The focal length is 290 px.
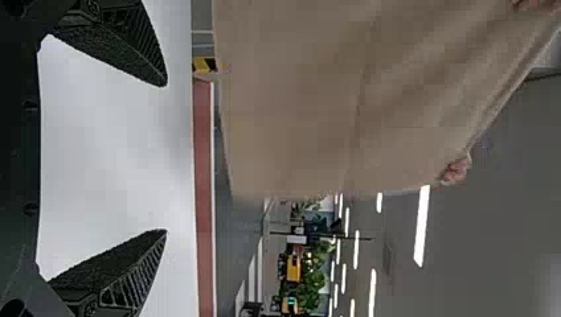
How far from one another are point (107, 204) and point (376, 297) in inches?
283.89

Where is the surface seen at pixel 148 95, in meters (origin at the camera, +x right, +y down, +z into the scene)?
(-0.193, -0.091, 0.418)

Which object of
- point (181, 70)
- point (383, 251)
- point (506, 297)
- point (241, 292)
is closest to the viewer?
point (181, 70)

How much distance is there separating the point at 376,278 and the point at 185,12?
6958 millimetres

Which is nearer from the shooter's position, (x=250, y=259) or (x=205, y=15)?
(x=205, y=15)

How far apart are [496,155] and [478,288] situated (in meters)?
1.319

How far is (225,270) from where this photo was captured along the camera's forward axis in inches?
147.98

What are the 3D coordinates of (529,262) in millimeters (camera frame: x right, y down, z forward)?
(1875, 791, 2136)

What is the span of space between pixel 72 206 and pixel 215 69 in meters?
2.016

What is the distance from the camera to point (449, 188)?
338.2cm

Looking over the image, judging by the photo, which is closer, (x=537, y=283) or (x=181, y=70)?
(x=181, y=70)

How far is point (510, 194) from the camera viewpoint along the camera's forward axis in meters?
2.367

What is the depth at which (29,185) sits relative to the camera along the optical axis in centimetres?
9.6

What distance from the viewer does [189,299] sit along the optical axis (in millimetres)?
589

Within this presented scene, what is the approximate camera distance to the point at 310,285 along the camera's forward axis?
986.1 centimetres

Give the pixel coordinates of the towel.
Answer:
(298, 99)

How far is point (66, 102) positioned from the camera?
0.911 ft

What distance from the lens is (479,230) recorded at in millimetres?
2758
